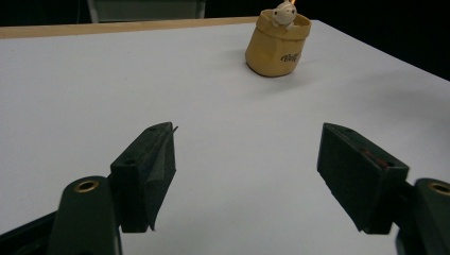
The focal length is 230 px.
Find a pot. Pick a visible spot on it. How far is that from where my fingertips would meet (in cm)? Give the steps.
Where the fingertips would meet: pixel (244, 142), depth: about 11.4 cm
Pot: pixel (277, 44), depth: about 32.1 cm
Ahead = object depth - fingertip depth = 32.1 - 11.4 = 20.7 cm
Right of the fingertips: about 6.4 cm
Down from the fingertips: about -12.4 cm
Straight-line distance = sqrt(ahead^2 + right^2 + down^2) = sqrt(20.7^2 + 6.4^2 + (-12.4)^2) = 25.0 cm
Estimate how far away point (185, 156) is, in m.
0.218
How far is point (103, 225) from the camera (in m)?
0.053
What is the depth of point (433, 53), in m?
0.639
